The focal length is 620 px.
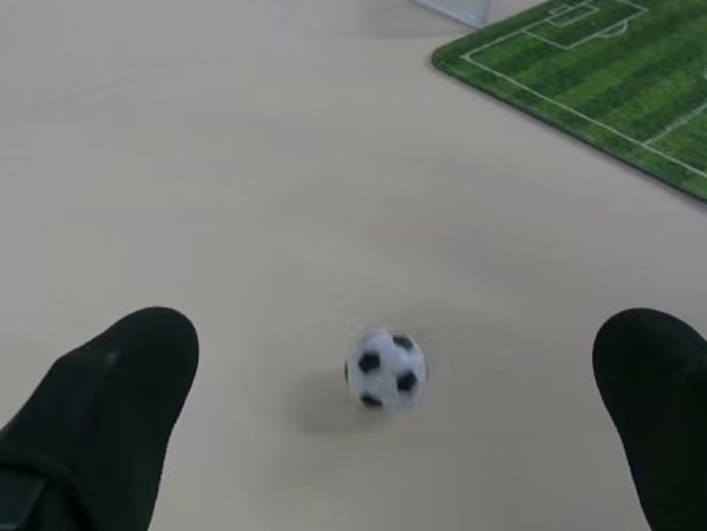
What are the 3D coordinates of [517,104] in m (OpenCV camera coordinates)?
(0.077, -0.076, 0.299)

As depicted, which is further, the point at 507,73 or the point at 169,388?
the point at 507,73

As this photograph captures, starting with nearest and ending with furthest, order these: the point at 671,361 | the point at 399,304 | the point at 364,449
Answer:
the point at 671,361 < the point at 364,449 < the point at 399,304

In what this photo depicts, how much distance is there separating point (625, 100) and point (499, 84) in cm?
6.0

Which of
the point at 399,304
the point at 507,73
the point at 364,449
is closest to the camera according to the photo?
the point at 364,449

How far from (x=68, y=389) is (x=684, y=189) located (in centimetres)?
24.6

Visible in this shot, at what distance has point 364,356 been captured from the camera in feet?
0.576

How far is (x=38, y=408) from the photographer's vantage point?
0.067 metres

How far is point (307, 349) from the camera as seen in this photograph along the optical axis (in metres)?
0.193

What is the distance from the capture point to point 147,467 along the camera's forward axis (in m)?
0.080

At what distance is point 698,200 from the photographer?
24.4cm

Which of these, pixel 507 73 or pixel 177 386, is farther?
pixel 507 73

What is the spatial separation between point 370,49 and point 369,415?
0.774 ft

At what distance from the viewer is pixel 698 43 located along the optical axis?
34.1 centimetres

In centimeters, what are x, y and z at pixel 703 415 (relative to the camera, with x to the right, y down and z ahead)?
(4.2, 1.8, 7.3)

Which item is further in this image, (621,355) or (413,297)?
(413,297)

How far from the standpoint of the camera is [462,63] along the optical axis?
330 millimetres

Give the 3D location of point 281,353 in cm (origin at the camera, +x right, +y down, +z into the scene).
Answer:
(-2.3, 2.8, 19.2)

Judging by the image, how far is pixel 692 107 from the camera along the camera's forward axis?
0.292m

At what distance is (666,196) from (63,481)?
0.245 m

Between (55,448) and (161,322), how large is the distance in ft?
0.118

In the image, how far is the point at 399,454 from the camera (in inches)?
6.50

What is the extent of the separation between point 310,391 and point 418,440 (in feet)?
0.115
